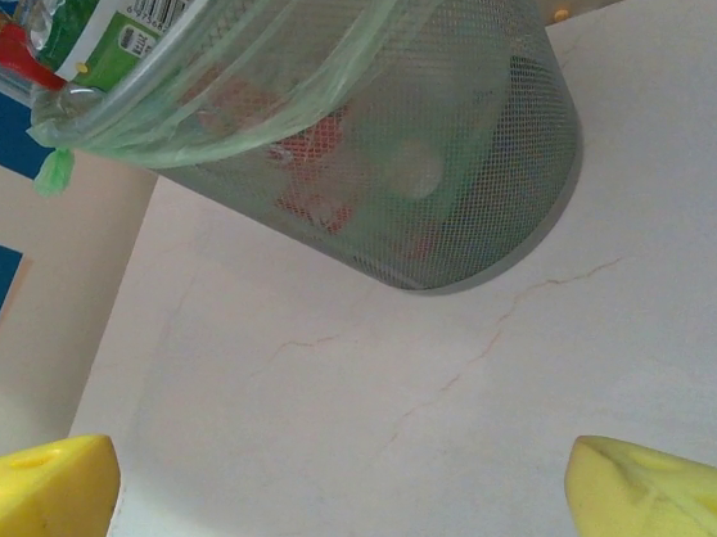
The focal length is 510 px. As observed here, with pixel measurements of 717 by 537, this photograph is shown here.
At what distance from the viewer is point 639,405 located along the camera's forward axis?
0.29 metres

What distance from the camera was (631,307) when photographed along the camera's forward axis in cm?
31.4

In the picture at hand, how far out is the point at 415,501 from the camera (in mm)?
350

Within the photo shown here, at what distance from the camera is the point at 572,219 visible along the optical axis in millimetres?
359

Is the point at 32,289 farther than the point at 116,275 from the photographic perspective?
No

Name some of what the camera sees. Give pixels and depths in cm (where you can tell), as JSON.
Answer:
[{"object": "green-labelled bottle", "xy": [153, 12]}, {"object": "bin", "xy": [441, 166], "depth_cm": 25.6}]

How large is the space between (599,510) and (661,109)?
344mm

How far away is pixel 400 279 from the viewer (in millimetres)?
368

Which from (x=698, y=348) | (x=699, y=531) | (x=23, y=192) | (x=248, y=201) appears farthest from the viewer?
(x=23, y=192)

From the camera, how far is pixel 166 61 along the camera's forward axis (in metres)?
0.15

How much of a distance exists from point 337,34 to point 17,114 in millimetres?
747

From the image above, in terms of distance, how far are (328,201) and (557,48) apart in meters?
0.28

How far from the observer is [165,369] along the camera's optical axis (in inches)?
23.83

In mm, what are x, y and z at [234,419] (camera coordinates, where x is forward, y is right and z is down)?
(495, -124, 151)

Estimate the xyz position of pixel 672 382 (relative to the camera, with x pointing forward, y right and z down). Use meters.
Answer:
(0.286, 0.175, 0.064)

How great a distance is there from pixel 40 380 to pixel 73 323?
0.319 feet

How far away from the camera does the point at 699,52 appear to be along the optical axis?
0.35 meters

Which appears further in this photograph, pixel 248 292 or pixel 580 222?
pixel 248 292
